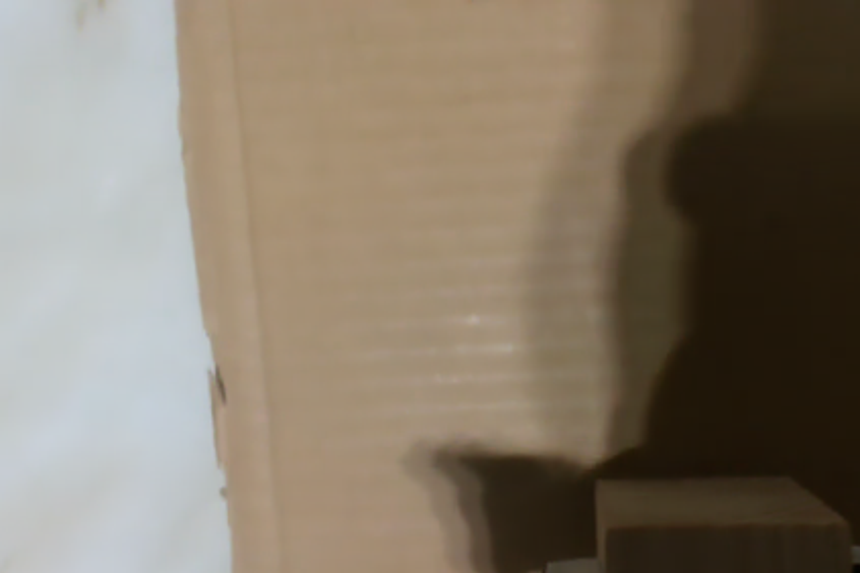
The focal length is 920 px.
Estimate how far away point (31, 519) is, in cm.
25.3
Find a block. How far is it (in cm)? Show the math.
Location: (724, 549)
Opposite edges: (605, 565), (851, 561)
Span in pixels = √((851 − 605)² + (565 − 561)²) = 246 px
Real span ≈ 4.2 cm
Depth = focal length × real span / span in pixels = 920 × 4.2 / 246 = 15.7 cm
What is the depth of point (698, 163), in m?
0.24
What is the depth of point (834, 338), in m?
0.24
